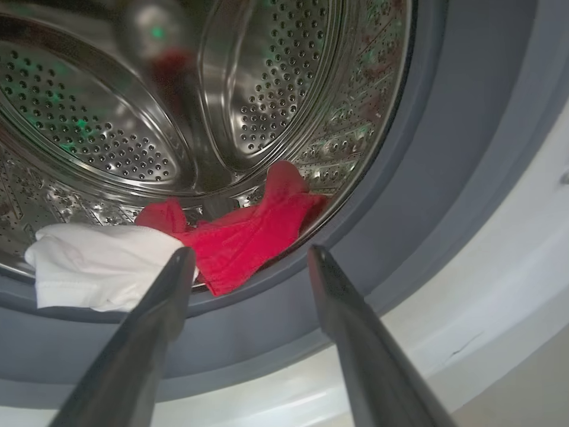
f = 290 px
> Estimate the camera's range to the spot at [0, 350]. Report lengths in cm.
Looks like 15.3 centimetres.
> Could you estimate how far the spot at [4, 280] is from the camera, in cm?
That's 17.3 centimetres.
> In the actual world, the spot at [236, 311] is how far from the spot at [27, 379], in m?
Straight line: 0.139 metres.
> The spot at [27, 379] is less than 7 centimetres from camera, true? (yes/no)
No
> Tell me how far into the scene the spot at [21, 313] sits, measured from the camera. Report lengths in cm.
It's roughly 17.0 centimetres from the lens.
